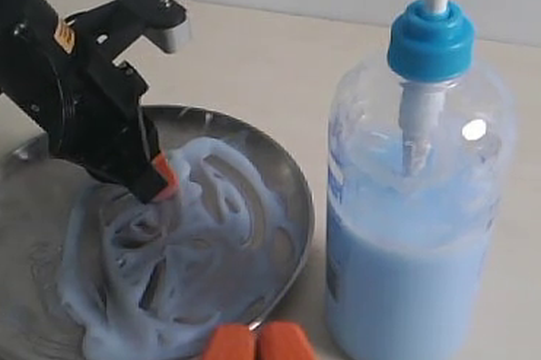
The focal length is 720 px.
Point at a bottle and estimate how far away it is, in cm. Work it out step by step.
Pixel: (422, 117)
Edge pixels: (328, 136), (515, 139)
Span in pixels = √((515 − 328)² + (139 − 136)²) = 187 px
Actual span ≈ 8.6 cm
Distance from the camera = focal length × actual span / span in pixels = 720 × 8.6 / 187 = 33.1 cm
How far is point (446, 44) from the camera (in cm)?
29.7
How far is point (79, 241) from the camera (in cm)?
51.5
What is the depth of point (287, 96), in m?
0.622
